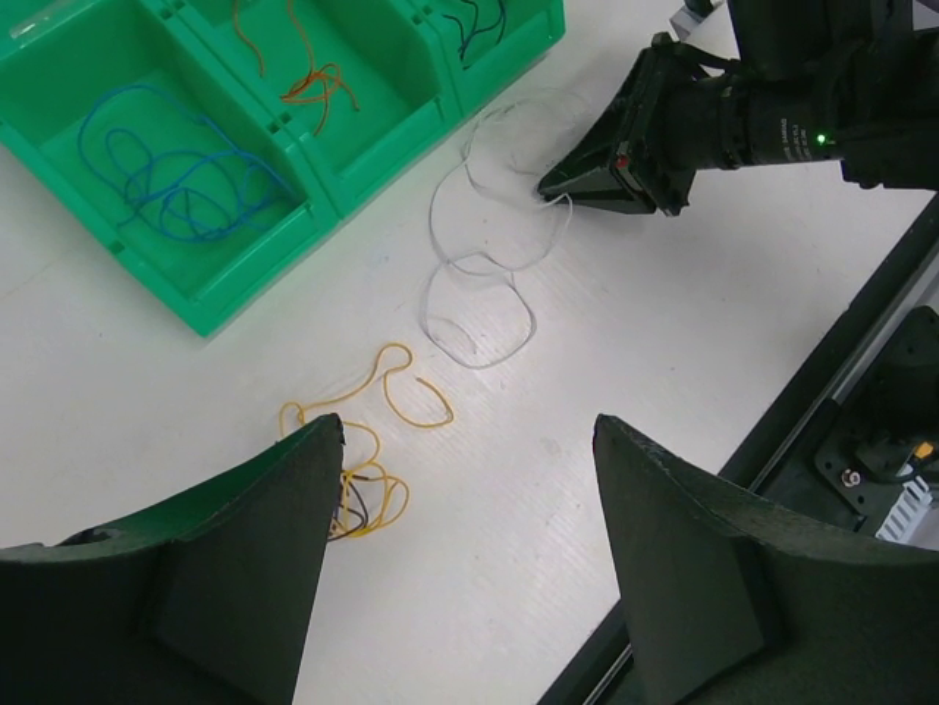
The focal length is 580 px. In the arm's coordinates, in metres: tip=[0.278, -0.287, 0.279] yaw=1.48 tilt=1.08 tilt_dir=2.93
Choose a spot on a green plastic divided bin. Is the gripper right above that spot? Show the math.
Green plastic divided bin: pixel (69, 52)
Spot straight below the gripper: (386, 453)
Offset right in the image ≈ -0.198 m
Offset up in the image ≈ 0.232 m
Image right, in the arm's axes = (cos(yaw), sin(yaw)) = (cos(1.48), sin(1.48)) = (0.091, 0.996)
Image up, in the arm's axes = (-sin(yaw), cos(yaw)) = (-0.996, 0.091)
Move = offset right × image right + offset up × image up = -0.198 × (0.091, 0.996) + 0.232 × (-0.996, 0.091) = (-0.249, -0.176) m
Target = tip + move = (0.278, -0.287) + (-0.249, -0.176) = (0.029, -0.463) m
Distance to move = √((-0.249)² + (-0.176)²) = 0.305 m
Lined up (within 0.02 m)? 0.305 ≥ 0.02, so no
